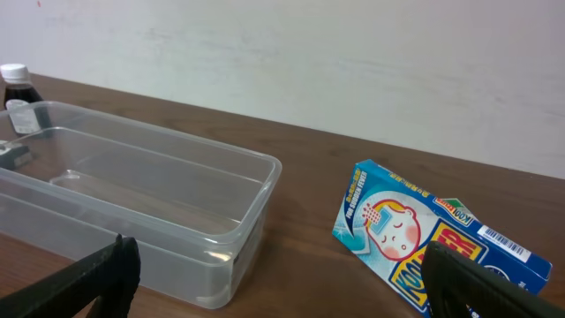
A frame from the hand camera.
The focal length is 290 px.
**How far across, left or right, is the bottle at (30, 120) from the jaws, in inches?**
Left: 11.4 in.

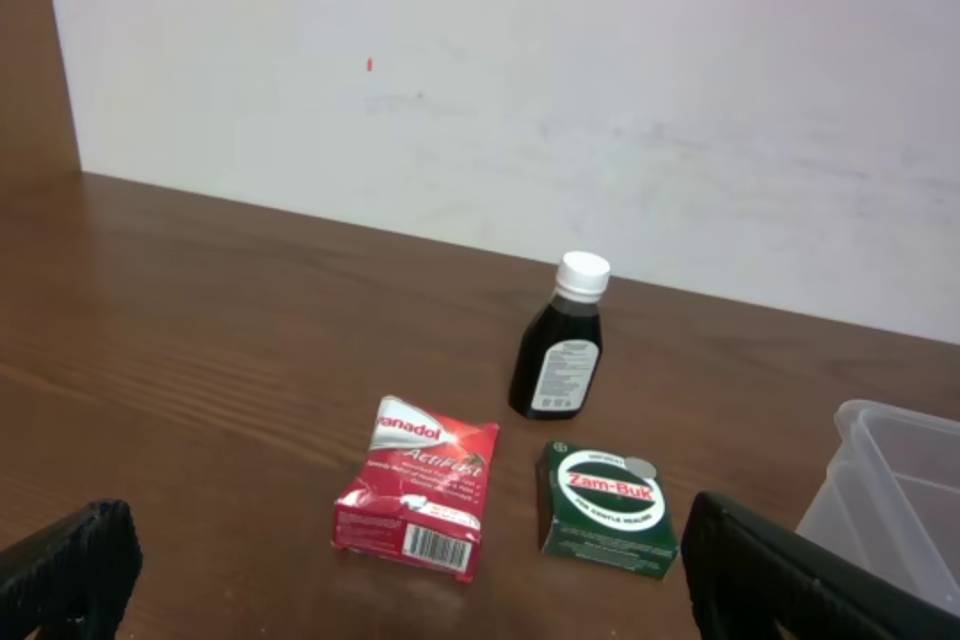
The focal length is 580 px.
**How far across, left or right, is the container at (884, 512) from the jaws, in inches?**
Right: 6.9 in.

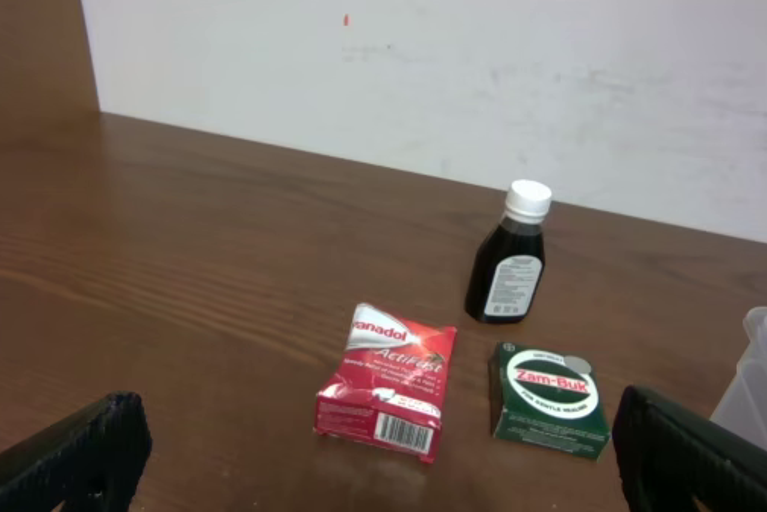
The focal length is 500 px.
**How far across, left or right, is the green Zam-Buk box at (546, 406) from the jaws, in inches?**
Right: 4.0 in.

